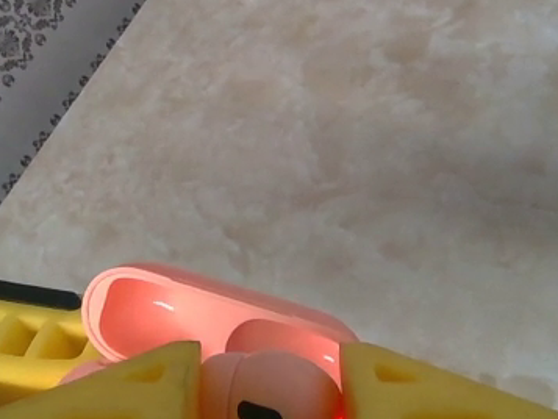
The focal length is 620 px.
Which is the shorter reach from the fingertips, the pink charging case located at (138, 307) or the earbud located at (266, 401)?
the earbud

